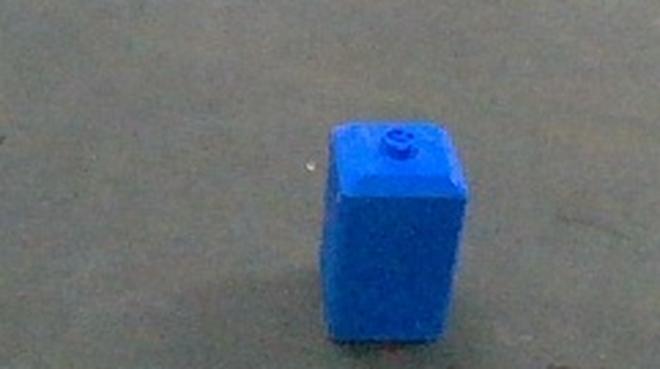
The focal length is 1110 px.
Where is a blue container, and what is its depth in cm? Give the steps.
Pixel: (398, 184)
Edge pixels: (382, 343), (403, 125)
Apparent size = √((403 - 382)² + (343 - 125)²) = 219 px
Actual size ≈ 8.4 cm
Depth = focal length × actual size / apparent size = 1110 × 8.4 / 219 = 42.6 cm
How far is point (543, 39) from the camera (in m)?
0.672
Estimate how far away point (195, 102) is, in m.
0.585
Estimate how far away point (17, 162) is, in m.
0.526
